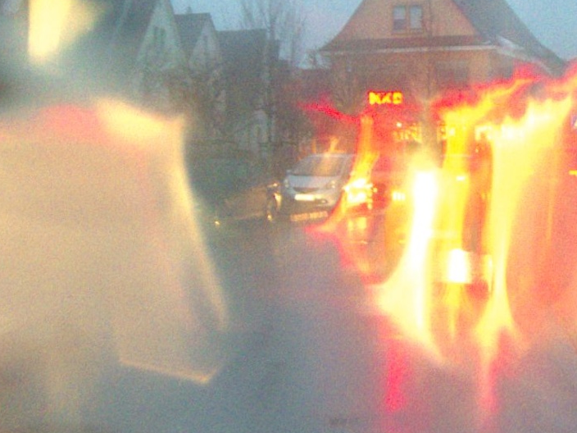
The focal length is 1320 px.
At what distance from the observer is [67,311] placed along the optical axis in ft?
35.5

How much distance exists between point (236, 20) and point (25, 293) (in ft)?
76.5

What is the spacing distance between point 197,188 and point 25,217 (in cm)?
1710

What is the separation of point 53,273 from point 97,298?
140 centimetres

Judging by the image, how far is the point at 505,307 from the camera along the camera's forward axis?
17.4m

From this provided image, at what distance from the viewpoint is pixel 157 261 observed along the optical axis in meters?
26.8

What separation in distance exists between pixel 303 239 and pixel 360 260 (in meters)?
16.7

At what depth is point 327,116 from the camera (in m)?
45.6

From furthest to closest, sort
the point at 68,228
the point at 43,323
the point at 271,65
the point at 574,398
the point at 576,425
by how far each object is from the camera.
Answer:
1. the point at 271,65
2. the point at 68,228
3. the point at 43,323
4. the point at 574,398
5. the point at 576,425

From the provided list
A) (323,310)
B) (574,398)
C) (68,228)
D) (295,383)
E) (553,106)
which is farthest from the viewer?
(553,106)

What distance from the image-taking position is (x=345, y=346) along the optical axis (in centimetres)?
1068

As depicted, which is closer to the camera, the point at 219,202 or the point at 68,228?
the point at 68,228

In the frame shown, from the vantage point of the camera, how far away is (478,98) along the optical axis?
74258mm

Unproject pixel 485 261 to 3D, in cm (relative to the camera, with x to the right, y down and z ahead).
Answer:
(261, 56, 1749)

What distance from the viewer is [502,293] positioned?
692 inches

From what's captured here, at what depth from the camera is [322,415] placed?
7834 millimetres

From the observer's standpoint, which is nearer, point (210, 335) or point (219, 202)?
point (210, 335)

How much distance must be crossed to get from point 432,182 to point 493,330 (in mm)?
2024

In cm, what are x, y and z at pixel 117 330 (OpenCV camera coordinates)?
(-148, 94, 1157)

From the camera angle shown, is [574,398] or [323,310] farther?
[323,310]

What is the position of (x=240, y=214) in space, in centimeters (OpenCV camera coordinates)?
(-97, -4, 2720)

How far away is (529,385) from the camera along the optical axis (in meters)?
8.88

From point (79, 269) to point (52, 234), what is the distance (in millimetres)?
761
